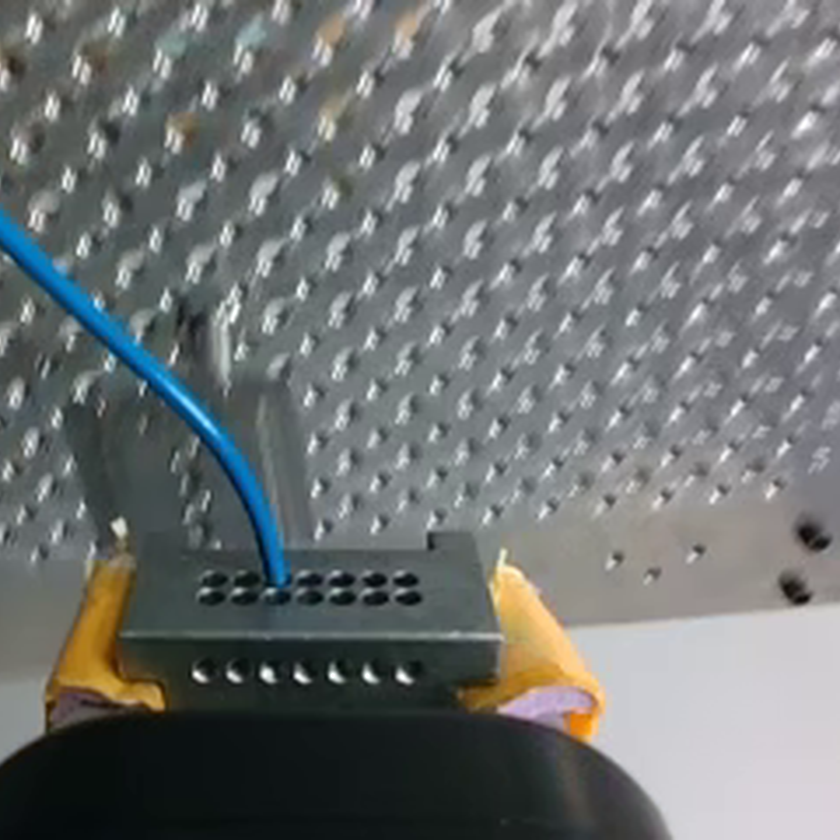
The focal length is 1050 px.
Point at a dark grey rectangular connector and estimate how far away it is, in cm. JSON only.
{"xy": [376, 635], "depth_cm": 11.1}
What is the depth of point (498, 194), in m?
0.295
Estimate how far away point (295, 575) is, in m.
0.121
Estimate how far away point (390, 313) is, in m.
0.318
